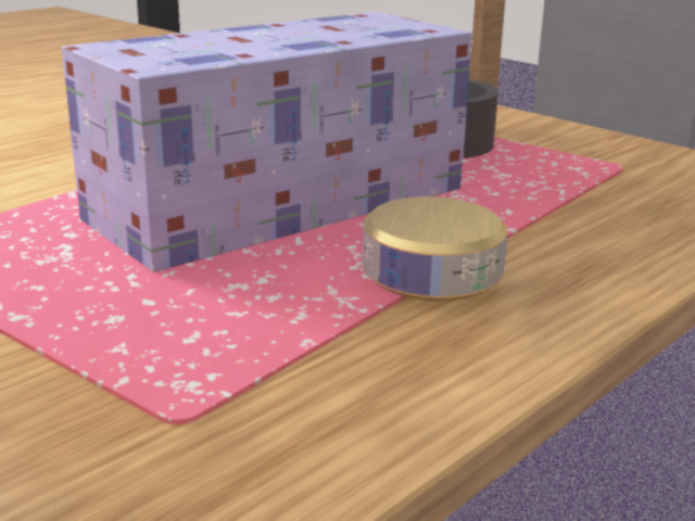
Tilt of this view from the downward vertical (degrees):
66
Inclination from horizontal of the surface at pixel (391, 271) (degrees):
90
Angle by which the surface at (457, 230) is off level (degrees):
0
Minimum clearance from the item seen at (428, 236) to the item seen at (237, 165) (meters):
0.055
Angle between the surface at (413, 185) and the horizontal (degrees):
90
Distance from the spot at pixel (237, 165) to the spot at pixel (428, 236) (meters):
0.129
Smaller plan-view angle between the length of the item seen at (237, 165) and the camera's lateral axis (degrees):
38
